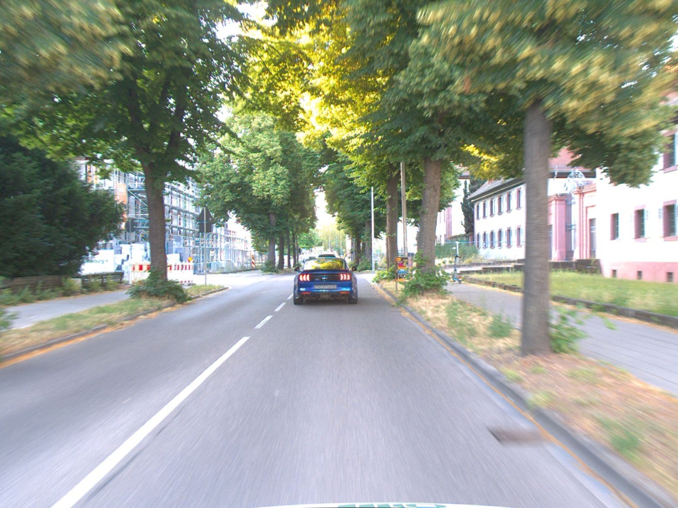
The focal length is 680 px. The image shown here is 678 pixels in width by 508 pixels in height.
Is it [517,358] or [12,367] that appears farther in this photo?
[12,367]

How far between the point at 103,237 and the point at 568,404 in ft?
84.4

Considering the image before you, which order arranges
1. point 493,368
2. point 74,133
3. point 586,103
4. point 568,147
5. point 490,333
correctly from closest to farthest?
point 586,103 → point 493,368 → point 490,333 → point 568,147 → point 74,133

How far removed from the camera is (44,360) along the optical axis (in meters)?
11.1

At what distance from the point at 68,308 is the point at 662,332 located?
15.7 meters

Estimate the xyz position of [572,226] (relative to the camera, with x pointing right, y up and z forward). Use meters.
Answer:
(17.43, 1.98, 50.65)

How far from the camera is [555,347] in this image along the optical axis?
29.4ft

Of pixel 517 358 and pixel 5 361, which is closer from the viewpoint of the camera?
pixel 517 358

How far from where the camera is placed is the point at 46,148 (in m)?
22.5

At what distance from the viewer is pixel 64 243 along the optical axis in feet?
86.7

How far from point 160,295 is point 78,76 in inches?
523

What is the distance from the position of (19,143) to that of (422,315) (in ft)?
61.7

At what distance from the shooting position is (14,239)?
78.4ft

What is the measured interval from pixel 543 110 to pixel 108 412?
631cm

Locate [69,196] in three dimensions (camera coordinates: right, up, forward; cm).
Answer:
(-1077, 221, 2765)

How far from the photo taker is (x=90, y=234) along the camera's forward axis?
28.8m

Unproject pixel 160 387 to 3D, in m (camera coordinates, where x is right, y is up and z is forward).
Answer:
(-2.12, -1.52, 8.23)

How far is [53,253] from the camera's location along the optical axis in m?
25.8

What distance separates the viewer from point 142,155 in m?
21.6

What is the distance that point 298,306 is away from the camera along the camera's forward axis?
20113mm

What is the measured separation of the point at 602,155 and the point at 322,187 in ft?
167

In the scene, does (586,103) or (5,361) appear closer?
(586,103)

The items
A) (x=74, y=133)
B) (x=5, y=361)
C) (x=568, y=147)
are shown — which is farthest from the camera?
(x=74, y=133)
